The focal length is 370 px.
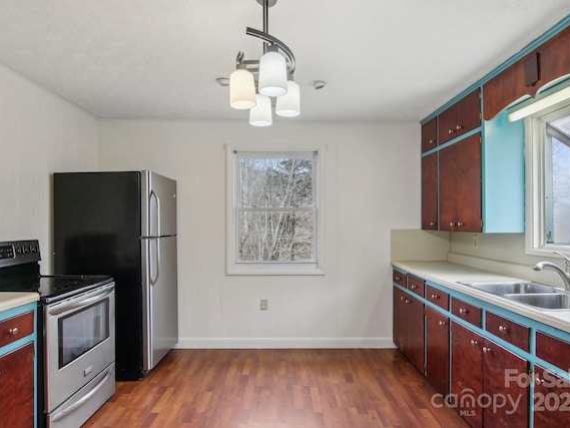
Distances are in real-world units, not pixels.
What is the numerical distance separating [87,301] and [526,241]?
3.04m

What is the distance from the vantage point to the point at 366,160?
383 cm

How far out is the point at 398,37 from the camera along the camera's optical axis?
2084 mm

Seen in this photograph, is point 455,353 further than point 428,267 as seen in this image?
No

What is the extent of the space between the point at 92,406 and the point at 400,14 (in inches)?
117

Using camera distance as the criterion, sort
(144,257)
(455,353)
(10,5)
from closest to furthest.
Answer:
(10,5) → (455,353) → (144,257)

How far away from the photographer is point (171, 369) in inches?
129

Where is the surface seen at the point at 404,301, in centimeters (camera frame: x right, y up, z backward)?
(110, -80, -343)

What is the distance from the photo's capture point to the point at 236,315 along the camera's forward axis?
3788mm

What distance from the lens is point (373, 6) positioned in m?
1.78

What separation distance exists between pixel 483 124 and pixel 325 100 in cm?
124

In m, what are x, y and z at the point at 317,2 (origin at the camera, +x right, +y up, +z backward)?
(0.15, 0.99, -1.74)

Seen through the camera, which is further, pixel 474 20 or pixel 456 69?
pixel 456 69

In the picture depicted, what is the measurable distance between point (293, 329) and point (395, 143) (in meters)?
2.17

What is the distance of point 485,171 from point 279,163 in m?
1.95

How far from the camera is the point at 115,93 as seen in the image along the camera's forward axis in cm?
301

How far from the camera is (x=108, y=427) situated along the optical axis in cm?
236

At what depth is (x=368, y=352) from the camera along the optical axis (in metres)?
3.67

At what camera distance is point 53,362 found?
2079 mm

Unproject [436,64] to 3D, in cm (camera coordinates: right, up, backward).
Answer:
(99, 98, -244)

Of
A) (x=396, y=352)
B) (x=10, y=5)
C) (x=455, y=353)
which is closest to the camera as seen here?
(x=10, y=5)

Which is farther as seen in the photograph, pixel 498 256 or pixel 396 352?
pixel 396 352

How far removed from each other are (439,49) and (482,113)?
69cm
